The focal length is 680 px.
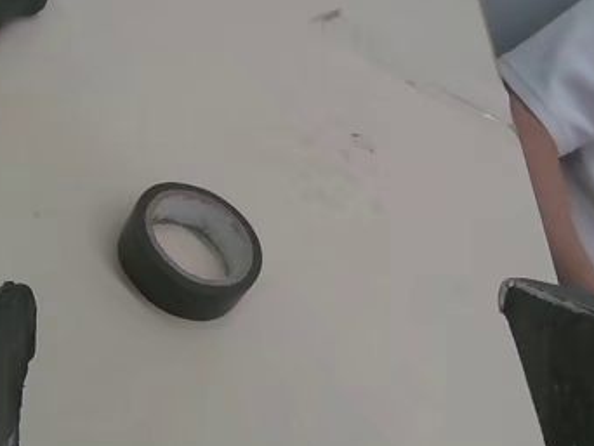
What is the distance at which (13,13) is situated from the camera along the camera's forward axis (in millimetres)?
274

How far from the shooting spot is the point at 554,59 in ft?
2.310

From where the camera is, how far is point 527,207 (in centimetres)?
44.4

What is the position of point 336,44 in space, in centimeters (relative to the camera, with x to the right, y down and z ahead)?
(2.3, -11.5, 44.9)

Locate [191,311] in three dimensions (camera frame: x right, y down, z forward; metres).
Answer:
(-0.037, 0.030, 0.235)

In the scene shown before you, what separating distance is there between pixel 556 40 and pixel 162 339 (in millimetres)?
614

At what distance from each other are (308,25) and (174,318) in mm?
269

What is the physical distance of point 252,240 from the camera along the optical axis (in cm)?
25.9

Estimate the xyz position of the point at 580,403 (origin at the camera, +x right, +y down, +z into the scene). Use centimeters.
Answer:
(3.3, 2.1, 8.4)

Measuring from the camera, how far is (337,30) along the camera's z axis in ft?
1.519

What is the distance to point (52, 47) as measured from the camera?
28.9 centimetres

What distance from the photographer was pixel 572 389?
8.6 centimetres

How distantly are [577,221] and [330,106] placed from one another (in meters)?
0.446

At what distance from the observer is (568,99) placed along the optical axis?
0.707 meters

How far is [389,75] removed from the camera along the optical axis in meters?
0.460

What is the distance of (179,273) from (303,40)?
0.778 feet
